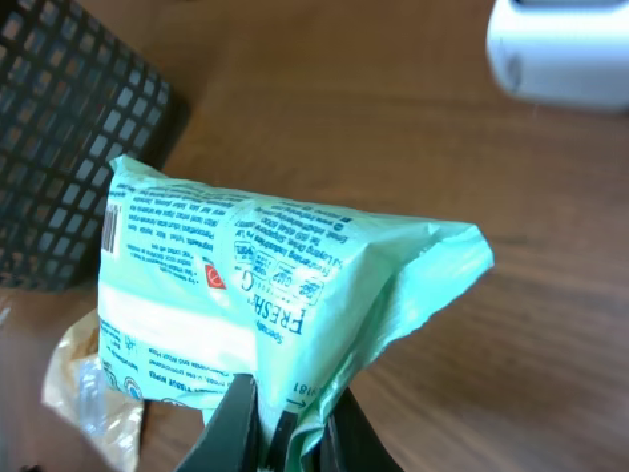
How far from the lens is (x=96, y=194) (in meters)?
0.567

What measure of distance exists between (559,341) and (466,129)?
0.543ft

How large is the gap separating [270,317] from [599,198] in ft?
0.848

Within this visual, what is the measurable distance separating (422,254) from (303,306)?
27 millimetres

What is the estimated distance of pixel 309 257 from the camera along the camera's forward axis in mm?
82

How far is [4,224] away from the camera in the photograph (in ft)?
1.637

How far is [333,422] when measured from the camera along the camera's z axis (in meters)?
0.070

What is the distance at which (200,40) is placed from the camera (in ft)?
2.279

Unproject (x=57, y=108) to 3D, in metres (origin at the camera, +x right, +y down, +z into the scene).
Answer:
(-0.303, -0.151, 0.488)

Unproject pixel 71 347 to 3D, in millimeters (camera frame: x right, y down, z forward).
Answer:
(-275, 126, 469)

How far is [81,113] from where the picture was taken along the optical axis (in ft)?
1.670

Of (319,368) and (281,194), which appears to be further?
(281,194)

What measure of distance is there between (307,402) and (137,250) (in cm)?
5.9

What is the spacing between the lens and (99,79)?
1.668 feet

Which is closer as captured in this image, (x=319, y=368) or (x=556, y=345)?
(x=319, y=368)

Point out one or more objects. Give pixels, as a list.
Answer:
- barcode (109,229)

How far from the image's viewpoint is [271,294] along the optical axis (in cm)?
8.2
